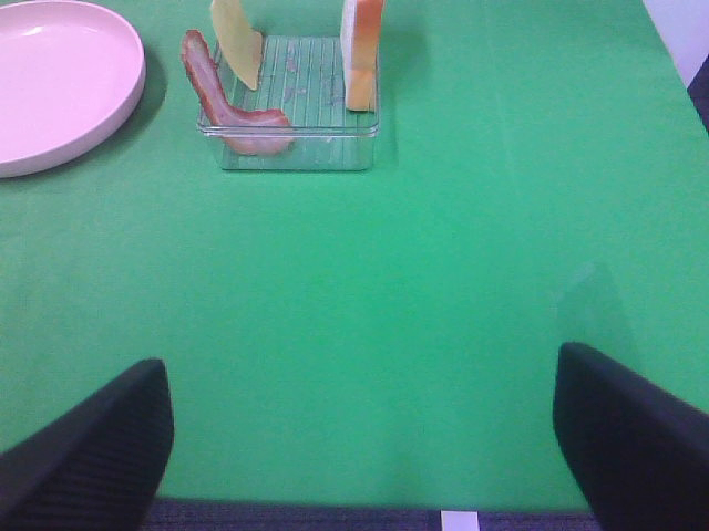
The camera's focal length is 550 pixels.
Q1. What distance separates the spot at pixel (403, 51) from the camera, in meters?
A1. 0.52

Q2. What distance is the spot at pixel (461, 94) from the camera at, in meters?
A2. 0.49

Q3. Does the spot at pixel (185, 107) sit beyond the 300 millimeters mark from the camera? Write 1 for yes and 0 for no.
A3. 1

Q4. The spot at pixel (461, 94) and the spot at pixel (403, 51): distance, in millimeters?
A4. 76

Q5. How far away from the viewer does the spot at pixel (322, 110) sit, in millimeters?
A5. 476

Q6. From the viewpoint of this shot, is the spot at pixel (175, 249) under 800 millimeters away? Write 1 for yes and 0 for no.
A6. 1

